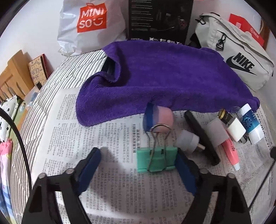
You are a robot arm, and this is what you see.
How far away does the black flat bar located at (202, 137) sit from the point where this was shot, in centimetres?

11.3 centimetres

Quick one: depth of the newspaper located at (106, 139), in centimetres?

12.5 centimetres

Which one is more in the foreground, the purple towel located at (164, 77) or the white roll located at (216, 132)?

the white roll

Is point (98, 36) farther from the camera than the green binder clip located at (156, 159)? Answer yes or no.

yes

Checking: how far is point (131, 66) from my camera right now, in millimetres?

216 millimetres

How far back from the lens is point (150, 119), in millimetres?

121 millimetres

